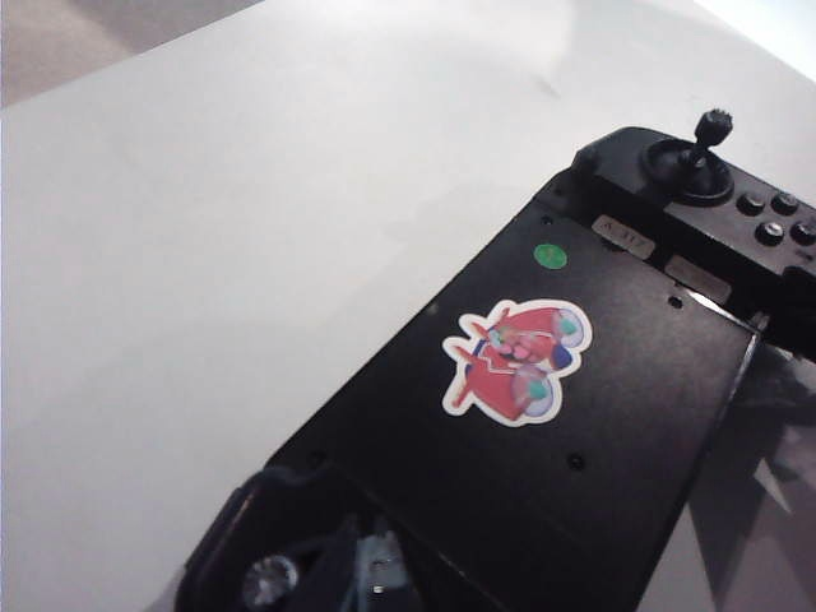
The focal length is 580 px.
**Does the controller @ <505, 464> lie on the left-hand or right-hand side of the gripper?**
right

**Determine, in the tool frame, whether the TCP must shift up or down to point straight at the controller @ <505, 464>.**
down

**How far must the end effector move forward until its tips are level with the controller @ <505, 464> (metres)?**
0.038 m

